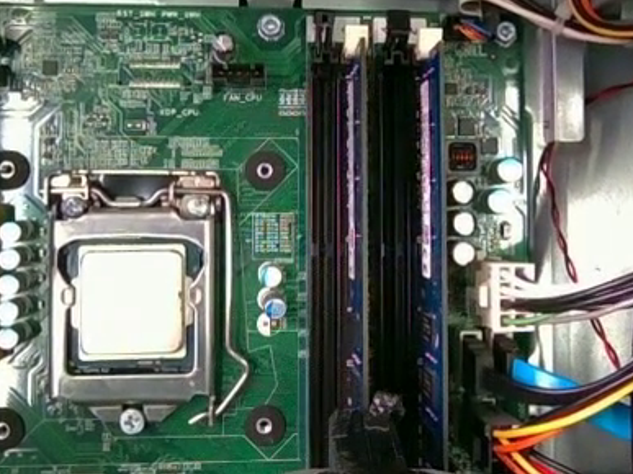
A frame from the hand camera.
Query: Need depth of the spot at pixel (157, 275) from the camera. (in inches) Use a full sentence.
Result: Measured from the camera, the spot at pixel (157, 275) is 7.4 in away.
Query: In this picture, how far from the camera is the motherboard at (126, 111), in inches? Use a full sentence.
Result: In this image, the depth of the motherboard at (126, 111) is roughly 7.5 in.
Query: how far away is the spot at pixel (390, 43) from the camera in this shot
(in inches) Use a full sentence.
Result: From where the picture was taken, the spot at pixel (390, 43) is about 7.2 in away.
Query: the depth at the spot at pixel (347, 131), in inches? Use a full sentence.
Result: The camera is separated from the spot at pixel (347, 131) by 7.2 in.
